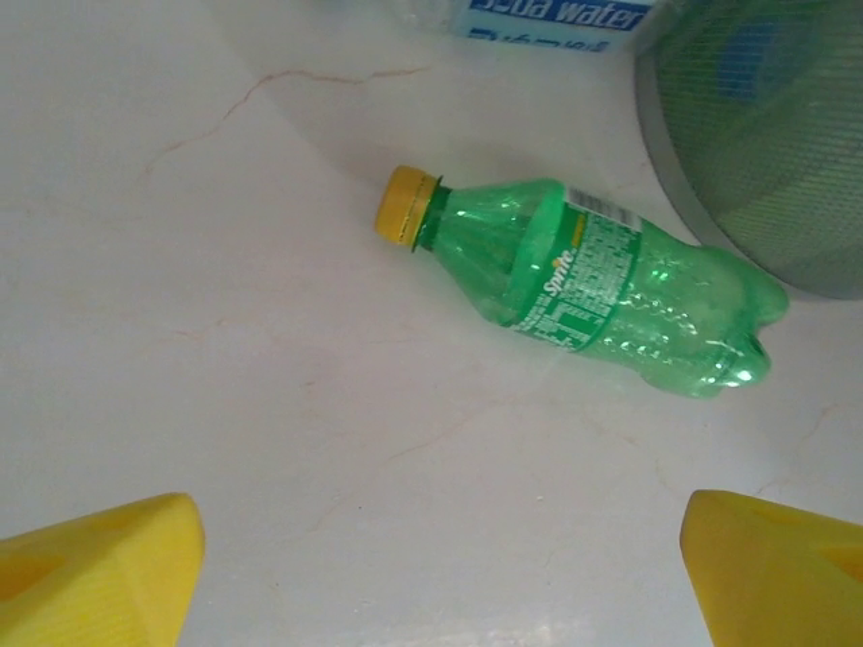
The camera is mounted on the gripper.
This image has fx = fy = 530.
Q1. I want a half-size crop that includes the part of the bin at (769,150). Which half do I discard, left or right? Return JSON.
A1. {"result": "left"}

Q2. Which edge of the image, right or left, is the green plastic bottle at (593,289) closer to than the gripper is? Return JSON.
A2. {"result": "right"}

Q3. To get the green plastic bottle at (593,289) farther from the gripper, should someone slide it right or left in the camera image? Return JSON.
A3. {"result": "right"}

